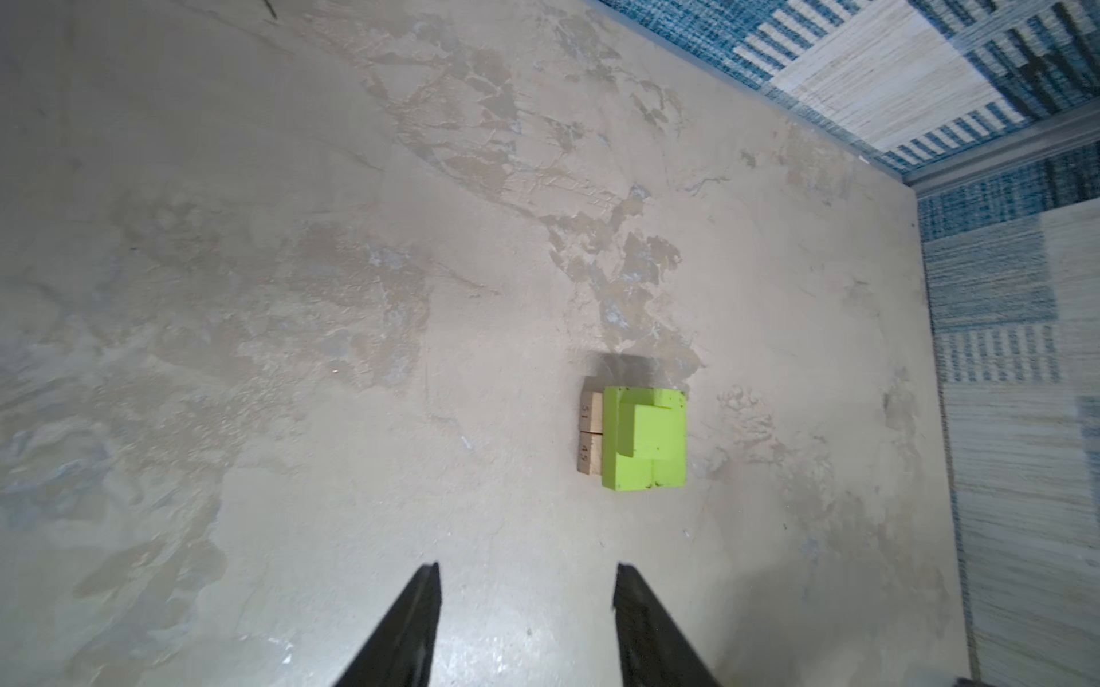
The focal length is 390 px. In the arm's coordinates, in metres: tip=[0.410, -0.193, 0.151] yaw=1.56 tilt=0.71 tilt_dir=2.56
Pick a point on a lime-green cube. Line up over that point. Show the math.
Lime-green cube: pixel (643, 413)
Spot straight below the gripper: (420, 455)
Gap right in the image ≈ 0.125 m
Gap up in the image ≈ 0.020 m
Image right, in the arm's axes = (cos(yaw), sin(yaw)) = (cos(1.56), sin(1.56)) = (0.011, 1.000)
Image up, in the arm's axes = (-sin(yaw), cos(yaw)) = (-1.000, 0.011)
Move = gap right * image right + gap up * image up = 0.125 * (0.011, 1.000) + 0.020 * (-1.000, 0.011) = (-0.019, 0.125) m
New position = tip + move = (0.410, -0.193) + (-0.019, 0.125) = (0.391, -0.068) m
Length of the move = sqrt((-0.019)^2 + 0.125^2) = 0.126 m
Already lined up (within 0.02 m)? 0.126 >= 0.02, so no
